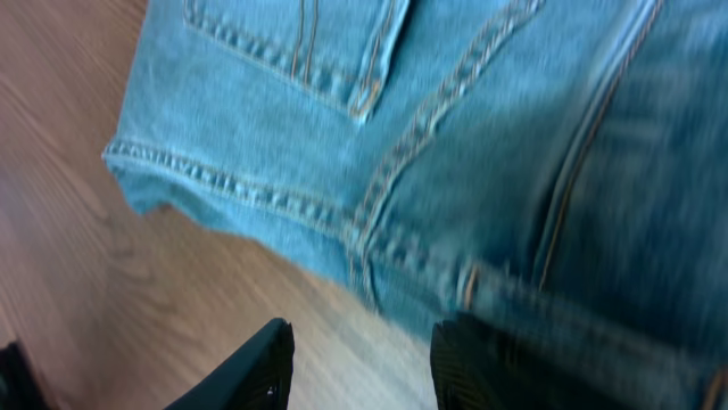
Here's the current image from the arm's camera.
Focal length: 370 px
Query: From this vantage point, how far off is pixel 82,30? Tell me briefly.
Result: The estimated depth of pixel 82,30 from the camera is 31.3 cm.
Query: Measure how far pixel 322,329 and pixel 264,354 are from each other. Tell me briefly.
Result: A string stretched from pixel 322,329 to pixel 264,354 would measure 13.0 cm.
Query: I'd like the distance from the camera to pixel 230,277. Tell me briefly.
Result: The camera is separated from pixel 230,277 by 22.8 cm.
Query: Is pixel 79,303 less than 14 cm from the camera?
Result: Nope.
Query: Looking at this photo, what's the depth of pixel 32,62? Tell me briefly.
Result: The camera sees pixel 32,62 at a depth of 35.5 cm.
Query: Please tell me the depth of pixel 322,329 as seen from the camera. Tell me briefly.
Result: From the lens, pixel 322,329 is about 19.6 cm away.
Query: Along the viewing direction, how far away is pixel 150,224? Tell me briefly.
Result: The estimated depth of pixel 150,224 from the camera is 26.6 cm.
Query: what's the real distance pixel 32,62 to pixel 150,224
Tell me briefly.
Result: The real-world distance between pixel 32,62 and pixel 150,224 is approximately 24.3 cm.
